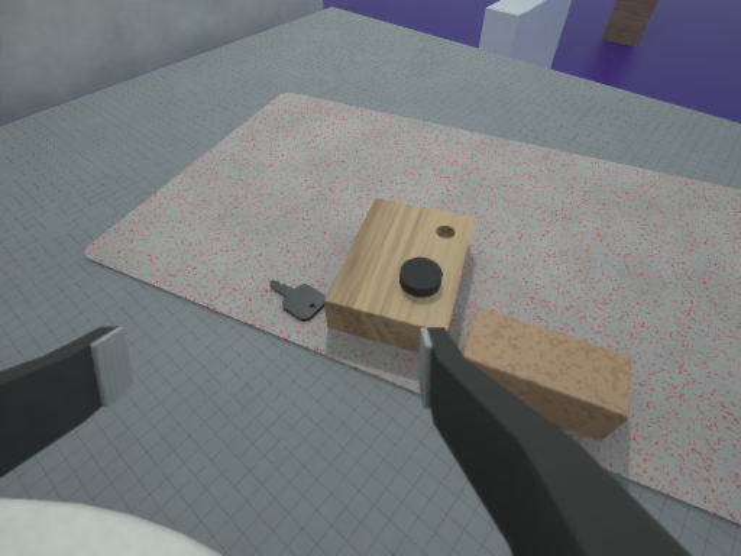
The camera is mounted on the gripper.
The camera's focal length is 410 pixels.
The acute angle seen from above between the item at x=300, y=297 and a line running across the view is 36 deg.
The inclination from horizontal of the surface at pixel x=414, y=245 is 0 deg.
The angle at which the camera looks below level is 49 deg.
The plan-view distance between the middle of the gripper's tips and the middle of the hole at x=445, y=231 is 16.7 cm.
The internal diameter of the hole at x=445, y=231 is 1.4 cm.
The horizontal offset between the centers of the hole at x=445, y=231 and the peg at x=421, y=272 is 5.0 cm.
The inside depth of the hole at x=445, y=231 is 0.7 cm.
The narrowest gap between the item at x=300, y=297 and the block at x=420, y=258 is 0.8 cm.
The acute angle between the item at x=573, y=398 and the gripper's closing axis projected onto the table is 23 deg.
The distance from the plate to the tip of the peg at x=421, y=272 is 0.8 cm.
